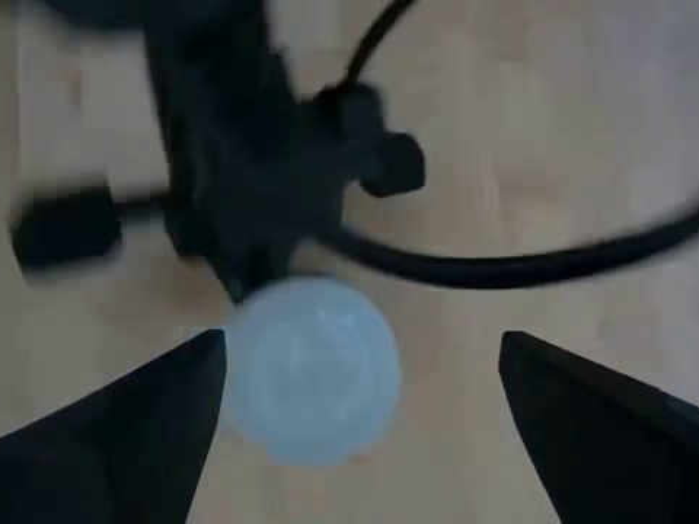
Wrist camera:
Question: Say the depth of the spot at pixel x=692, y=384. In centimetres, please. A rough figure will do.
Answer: 31 centimetres

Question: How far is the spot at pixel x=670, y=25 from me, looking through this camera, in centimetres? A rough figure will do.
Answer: 35 centimetres

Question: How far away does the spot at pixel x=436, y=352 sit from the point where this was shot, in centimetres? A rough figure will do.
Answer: 29 centimetres

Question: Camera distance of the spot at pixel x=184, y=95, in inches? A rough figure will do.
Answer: 7 inches

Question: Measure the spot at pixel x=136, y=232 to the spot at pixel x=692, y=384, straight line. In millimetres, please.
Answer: 356 millimetres

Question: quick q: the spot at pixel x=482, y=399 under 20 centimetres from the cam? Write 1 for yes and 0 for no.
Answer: 0

